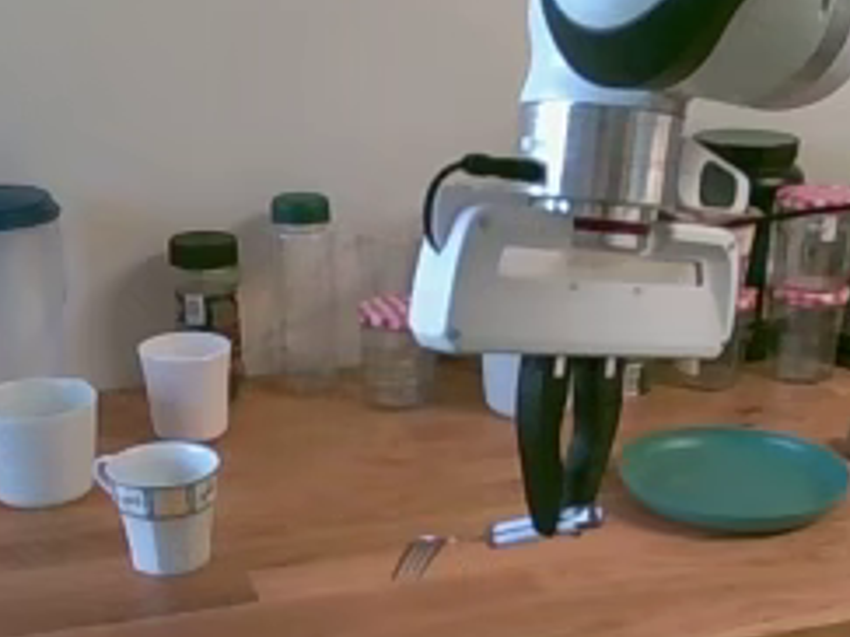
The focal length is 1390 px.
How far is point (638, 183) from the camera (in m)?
0.694
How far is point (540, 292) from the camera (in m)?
0.708
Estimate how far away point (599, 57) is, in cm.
58.1
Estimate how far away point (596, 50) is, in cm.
57.9
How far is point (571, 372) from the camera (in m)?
0.739
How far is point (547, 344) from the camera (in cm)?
71.8
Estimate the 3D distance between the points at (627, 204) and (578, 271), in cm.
4.4
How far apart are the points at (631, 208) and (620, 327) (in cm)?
6.9
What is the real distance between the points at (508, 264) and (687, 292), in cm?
12.0
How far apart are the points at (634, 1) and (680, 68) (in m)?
0.035
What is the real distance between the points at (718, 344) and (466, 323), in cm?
17.3
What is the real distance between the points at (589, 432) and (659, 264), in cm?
9.7
